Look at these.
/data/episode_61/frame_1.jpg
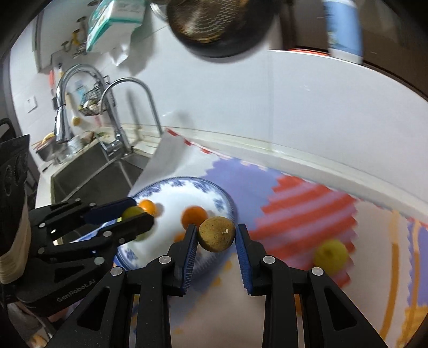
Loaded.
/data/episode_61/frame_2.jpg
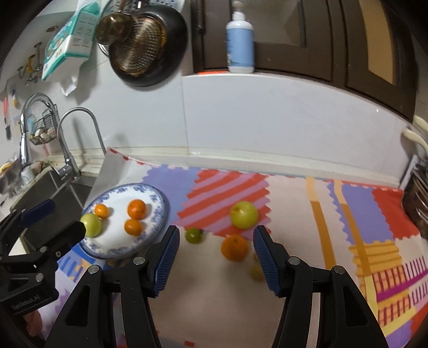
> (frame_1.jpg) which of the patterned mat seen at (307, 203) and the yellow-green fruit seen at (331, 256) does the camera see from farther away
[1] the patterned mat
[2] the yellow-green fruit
1
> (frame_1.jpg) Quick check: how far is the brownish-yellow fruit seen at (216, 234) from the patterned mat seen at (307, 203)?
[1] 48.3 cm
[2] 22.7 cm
2
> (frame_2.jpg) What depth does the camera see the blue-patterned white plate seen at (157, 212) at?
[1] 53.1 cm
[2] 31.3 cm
2
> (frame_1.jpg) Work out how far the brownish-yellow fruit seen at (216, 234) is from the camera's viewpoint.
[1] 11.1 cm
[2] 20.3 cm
1
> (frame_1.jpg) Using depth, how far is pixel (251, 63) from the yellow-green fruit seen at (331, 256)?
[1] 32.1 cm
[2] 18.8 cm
1
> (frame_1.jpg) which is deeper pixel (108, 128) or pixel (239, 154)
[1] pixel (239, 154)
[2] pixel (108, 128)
2
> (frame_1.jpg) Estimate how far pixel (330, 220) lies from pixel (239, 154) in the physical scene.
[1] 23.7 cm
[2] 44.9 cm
1
